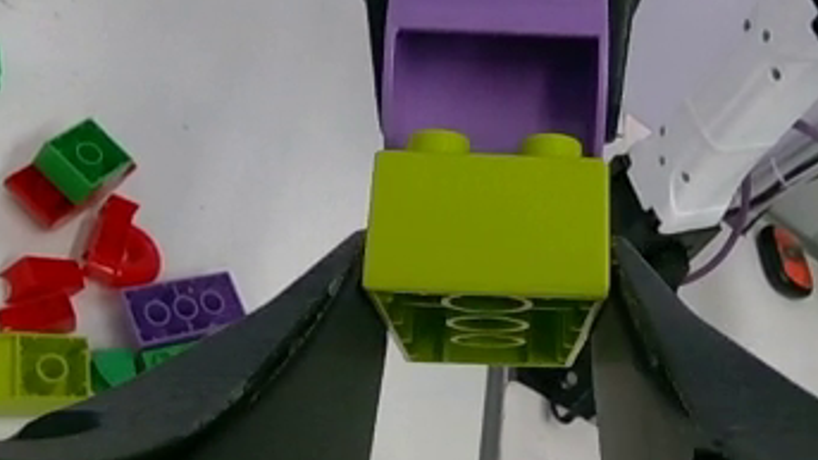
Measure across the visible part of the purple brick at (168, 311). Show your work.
Physical span ≈ 5.8 cm
Edges: (130, 320), (238, 297)
Span in the image = √((238 - 130)² + (320 - 297)²) = 110 px
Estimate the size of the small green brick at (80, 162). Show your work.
Physical span ≈ 3.7 cm
Edges: (56, 187), (107, 137)
Span in the image = √((107 - 56)² + (187 - 137)²) = 71 px
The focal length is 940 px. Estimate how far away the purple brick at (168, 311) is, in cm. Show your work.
Depth = focal length × physical span / span in the image = 940 × 5.8 / 110 = 49.6 cm
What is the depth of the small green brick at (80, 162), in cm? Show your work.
Depth = focal length × physical span / span in the image = 940 × 3.7 / 71 = 49.0 cm
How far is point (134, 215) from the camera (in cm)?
49.6
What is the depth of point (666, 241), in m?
0.628
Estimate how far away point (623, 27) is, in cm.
16.2
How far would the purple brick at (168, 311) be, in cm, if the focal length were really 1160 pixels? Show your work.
Depth = focal length × physical span / span in the image = 1160 × 5.8 / 110 = 61.2 cm
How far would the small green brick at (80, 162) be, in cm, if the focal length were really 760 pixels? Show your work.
Depth = focal length × physical span / span in the image = 760 × 3.7 / 71 = 39.6 cm
